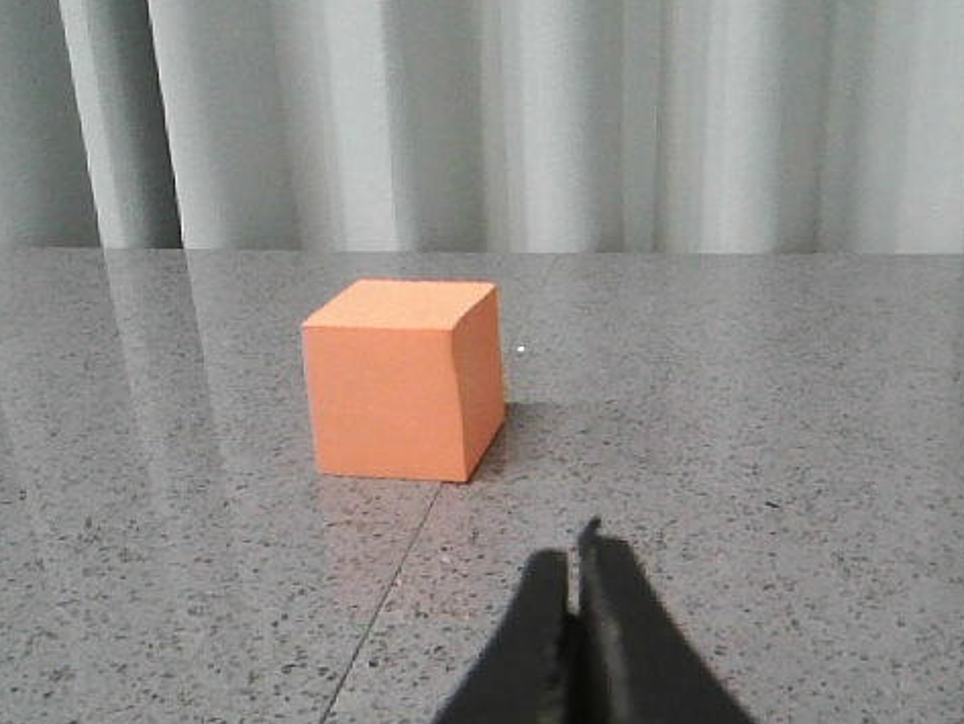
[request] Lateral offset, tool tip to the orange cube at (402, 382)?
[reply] left 6.4 centimetres
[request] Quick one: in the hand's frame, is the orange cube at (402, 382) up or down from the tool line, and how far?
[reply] down 7.4 centimetres
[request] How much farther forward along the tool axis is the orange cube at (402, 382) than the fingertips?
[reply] approx. 24.7 centimetres
